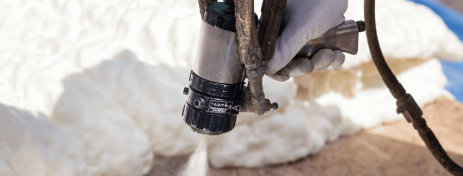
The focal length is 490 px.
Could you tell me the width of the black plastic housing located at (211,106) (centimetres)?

Just about 6.8 centimetres.

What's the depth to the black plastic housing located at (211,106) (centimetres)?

Estimated at 62.4 centimetres.

